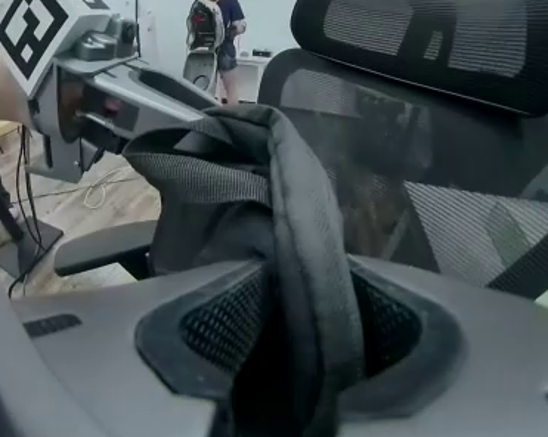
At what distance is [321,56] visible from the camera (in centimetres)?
27.4

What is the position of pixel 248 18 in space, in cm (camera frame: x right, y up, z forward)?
(-38.3, 243.8, 204.8)

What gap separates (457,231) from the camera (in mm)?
204

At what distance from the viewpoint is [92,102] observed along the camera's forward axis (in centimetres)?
12.1

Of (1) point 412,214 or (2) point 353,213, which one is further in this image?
(2) point 353,213

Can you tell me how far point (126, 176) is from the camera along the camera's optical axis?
1.53 meters

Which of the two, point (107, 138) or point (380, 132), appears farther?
point (380, 132)

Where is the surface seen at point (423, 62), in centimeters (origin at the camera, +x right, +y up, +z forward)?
(17.1, 16.7, 17.7)

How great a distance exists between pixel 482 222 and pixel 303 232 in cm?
22.1

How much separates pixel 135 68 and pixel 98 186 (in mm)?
1731

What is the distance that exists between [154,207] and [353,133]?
1.39 meters

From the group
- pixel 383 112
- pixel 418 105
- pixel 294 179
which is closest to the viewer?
pixel 294 179

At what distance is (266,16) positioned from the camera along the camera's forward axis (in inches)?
78.93

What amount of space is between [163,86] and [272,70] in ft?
0.83

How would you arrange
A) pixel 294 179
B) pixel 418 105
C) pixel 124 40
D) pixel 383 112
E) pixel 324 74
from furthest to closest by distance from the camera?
pixel 324 74
pixel 383 112
pixel 418 105
pixel 124 40
pixel 294 179

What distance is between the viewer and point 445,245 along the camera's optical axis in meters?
0.21

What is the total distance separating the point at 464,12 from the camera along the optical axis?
0.12 meters

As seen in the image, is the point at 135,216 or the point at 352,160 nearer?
the point at 352,160

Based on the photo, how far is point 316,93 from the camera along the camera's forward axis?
0.30 m

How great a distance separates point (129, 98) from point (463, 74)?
0.30 meters

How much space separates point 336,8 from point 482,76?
22.1cm

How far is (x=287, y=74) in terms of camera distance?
1.093 ft

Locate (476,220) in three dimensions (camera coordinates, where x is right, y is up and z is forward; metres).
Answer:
(0.209, -0.016, 0.187)
